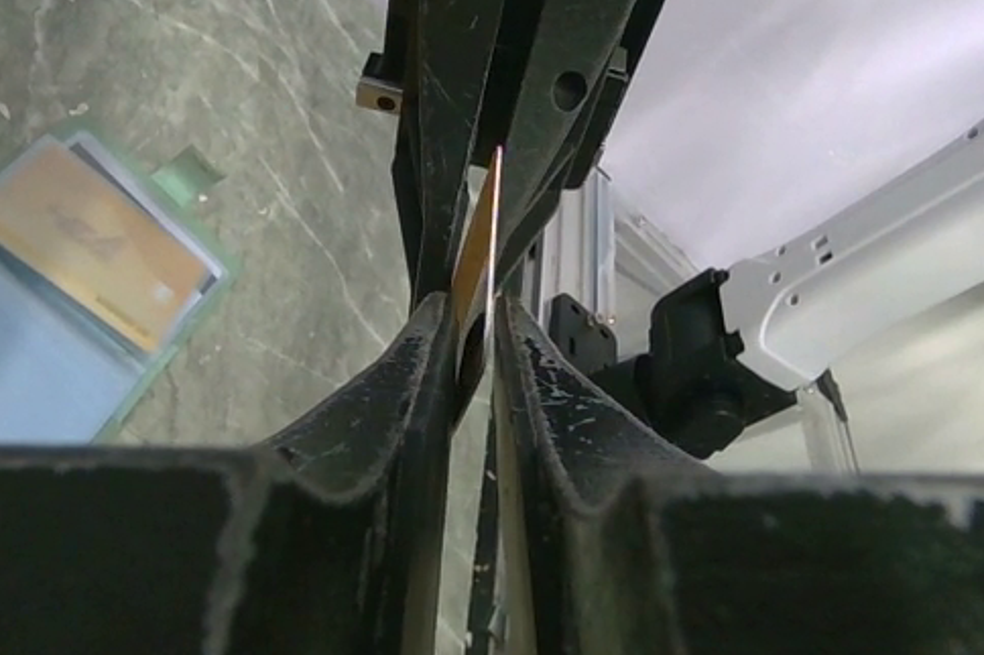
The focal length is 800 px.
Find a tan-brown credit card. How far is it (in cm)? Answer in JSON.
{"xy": [57, 216], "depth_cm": 32.3}
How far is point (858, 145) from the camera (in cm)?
72.3
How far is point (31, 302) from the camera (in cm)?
30.3
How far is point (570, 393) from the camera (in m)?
0.098
